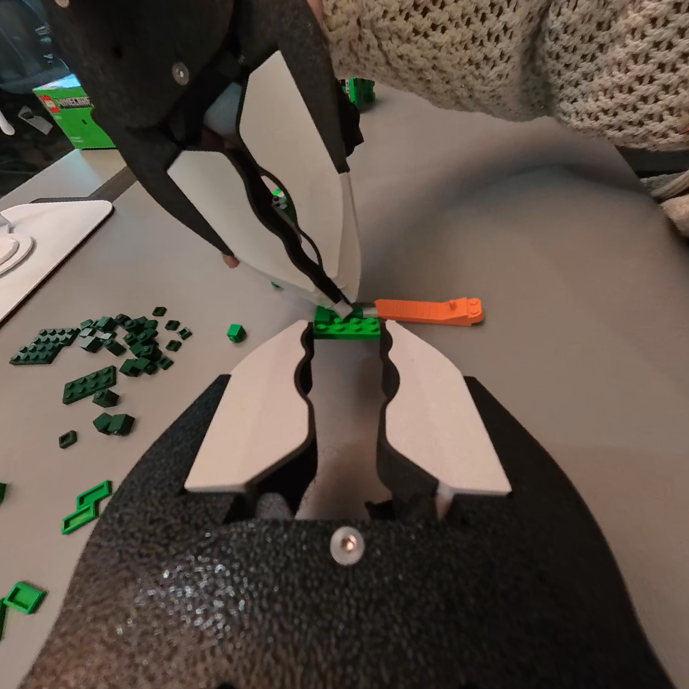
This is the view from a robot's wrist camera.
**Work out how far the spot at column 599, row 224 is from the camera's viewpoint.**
Maybe 23.9 centimeters.

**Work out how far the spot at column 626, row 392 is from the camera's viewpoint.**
Maybe 16.0 centimeters.

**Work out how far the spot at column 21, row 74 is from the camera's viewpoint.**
Maybe 226.1 centimeters.

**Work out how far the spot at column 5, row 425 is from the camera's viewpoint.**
Maybe 18.9 centimeters.

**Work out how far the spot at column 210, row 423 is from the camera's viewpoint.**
Maybe 7.6 centimeters.

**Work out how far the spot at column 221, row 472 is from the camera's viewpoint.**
Maybe 6.5 centimeters.

